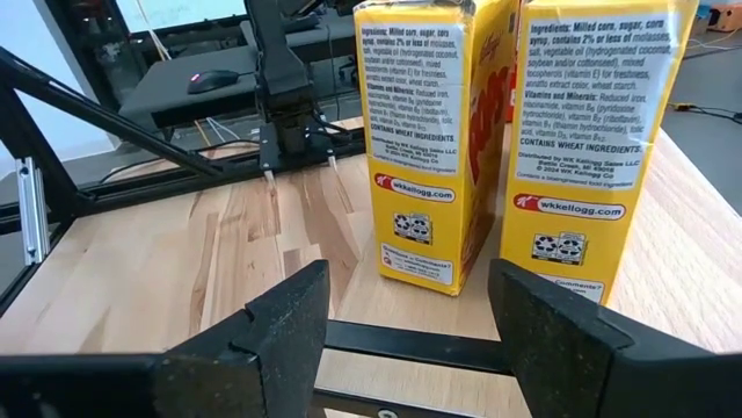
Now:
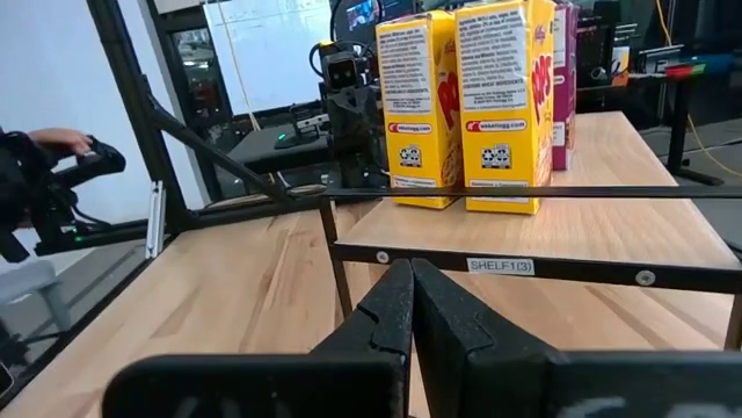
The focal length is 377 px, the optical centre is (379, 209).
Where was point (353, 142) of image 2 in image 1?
[291, 97]
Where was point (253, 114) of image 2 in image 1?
[155, 33]
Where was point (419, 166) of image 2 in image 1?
[427, 243]
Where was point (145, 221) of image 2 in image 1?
[16, 209]
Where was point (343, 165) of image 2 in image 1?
[279, 124]
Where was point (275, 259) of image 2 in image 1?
[205, 262]
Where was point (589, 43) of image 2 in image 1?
out of view
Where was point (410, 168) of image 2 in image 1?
[412, 243]
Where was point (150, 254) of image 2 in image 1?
[32, 259]
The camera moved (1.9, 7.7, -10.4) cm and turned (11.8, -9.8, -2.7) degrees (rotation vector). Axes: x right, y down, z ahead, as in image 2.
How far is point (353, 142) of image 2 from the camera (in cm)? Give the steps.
Same point in image 1: (291, 97)
Lens distortion: small
Corrected for the turn = (291, 97) rotated by (-11.8, 9.8, 2.7) degrees = (362, 177)
Parallax in y = 177 - 142 = 35 px
Pixels from centre = 177 - 209 = -32 px
Depth = (focal length * move down - pixels from centre * move ahead) / parallax = (377 * 7.7 - (-32) * (-10.4)) / 35 = (2902.9 - 332.8) / 35 = 2570.1 / 35 = 73.4 cm
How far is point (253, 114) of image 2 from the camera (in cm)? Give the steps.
Same point in image 1: (155, 33)
Lens distortion: small
Corrected for the turn = (155, 33) rotated by (-11.8, 9.8, 2.7) degrees = (252, 123)
Parallax in y = 123 - 114 = 9 px, too small to triangulate
Estimated depth: about 324.5 cm
